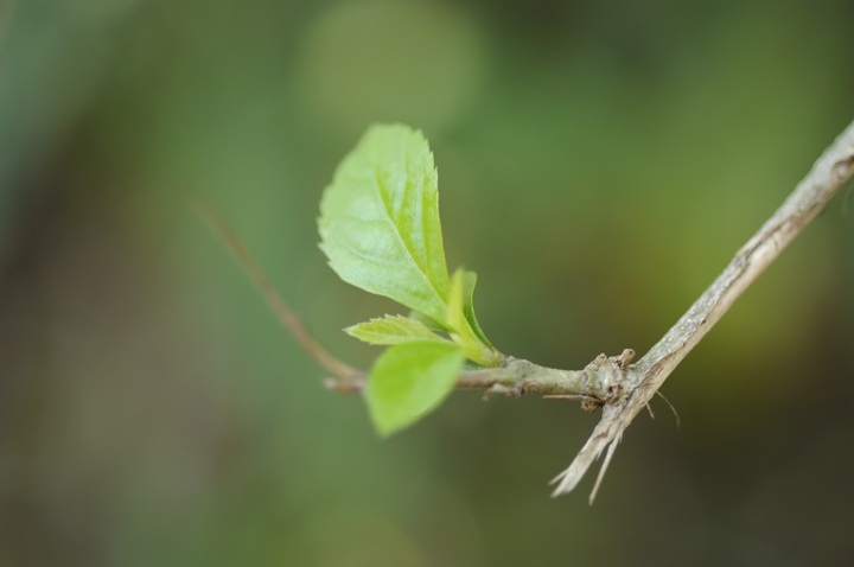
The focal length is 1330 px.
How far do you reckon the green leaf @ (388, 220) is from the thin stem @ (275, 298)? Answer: 34 millimetres
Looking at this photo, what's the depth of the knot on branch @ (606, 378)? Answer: 162 millimetres
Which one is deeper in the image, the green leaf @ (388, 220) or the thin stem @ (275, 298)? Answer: The green leaf
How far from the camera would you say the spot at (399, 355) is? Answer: 149 millimetres
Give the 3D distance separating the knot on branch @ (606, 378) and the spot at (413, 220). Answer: 34 millimetres
